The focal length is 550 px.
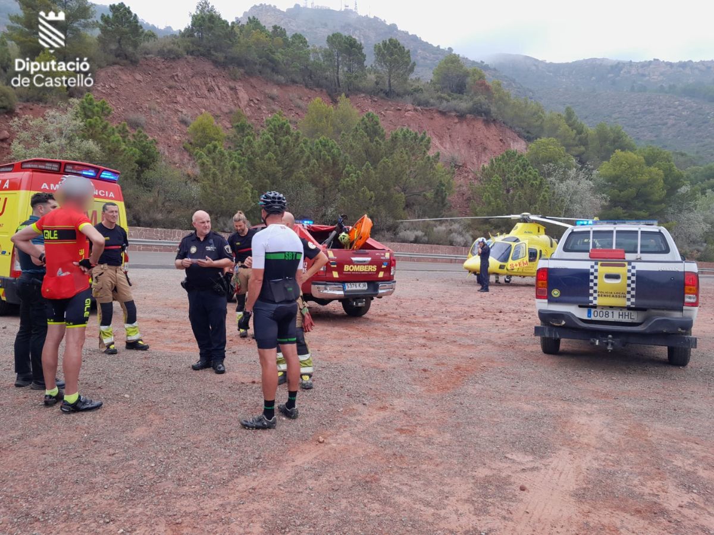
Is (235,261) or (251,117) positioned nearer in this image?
(235,261)

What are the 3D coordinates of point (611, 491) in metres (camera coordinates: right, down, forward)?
(1.66, 1.46, 3.57)

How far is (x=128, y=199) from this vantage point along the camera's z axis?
1212 inches

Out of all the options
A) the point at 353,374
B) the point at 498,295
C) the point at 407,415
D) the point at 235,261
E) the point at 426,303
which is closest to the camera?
the point at 407,415

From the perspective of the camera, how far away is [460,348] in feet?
27.0

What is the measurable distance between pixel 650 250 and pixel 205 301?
20.6ft

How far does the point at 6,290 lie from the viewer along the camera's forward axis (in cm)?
796

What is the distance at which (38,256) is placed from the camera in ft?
15.6

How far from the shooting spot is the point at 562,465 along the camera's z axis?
396cm

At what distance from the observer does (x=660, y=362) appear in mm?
7504

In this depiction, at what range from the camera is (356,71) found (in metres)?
65.1

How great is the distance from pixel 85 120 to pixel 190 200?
277 inches

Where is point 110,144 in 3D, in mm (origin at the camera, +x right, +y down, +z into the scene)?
(-13527, -6755, 30172)

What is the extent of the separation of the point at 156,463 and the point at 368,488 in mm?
1453

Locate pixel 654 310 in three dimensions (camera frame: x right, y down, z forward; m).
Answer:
(3.66, 0.52, 6.75)

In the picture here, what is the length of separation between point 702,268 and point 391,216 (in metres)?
25.3

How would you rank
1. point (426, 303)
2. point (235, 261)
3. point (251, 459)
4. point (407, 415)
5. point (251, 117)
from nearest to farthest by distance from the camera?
point (251, 459) < point (407, 415) < point (235, 261) < point (426, 303) < point (251, 117)

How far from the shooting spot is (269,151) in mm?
30812

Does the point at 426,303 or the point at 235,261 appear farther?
the point at 426,303

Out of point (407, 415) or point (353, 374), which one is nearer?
point (407, 415)

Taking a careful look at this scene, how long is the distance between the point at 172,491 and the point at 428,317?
8.48 metres

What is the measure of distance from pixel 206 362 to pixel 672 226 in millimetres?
48006

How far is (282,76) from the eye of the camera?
59.0 metres
